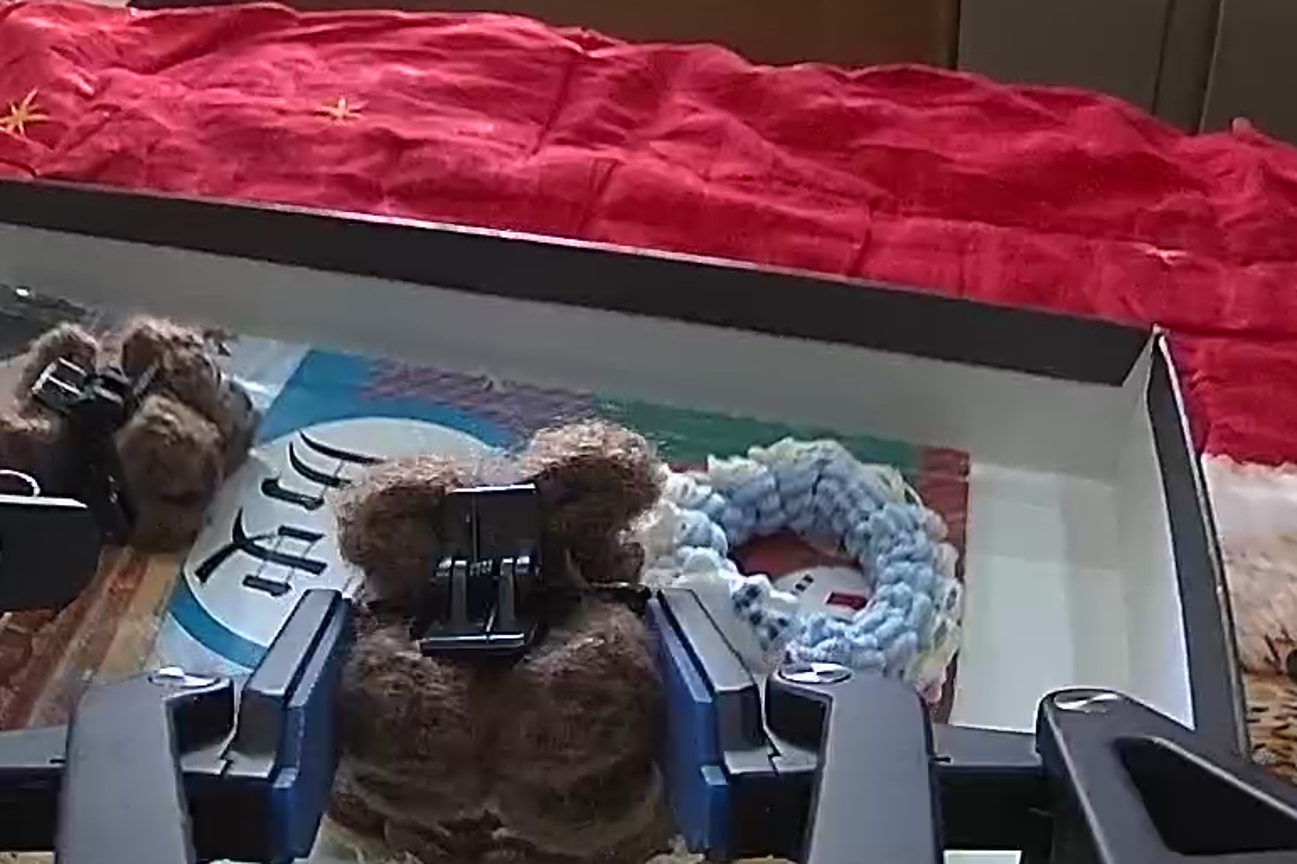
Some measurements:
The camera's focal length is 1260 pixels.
I'm wondering whether the black plastic clasp at 487,566 is less wide than 3 cm.
Yes.

As seen in the photo, which lies farther from the camera: the pale blue scrunchie at 814,490 or the black plastic clasp at 487,566?
pale blue scrunchie

please estimate depth for the furry brown hair clip at 187,430
Give it in cm. Leave out the unit.
24

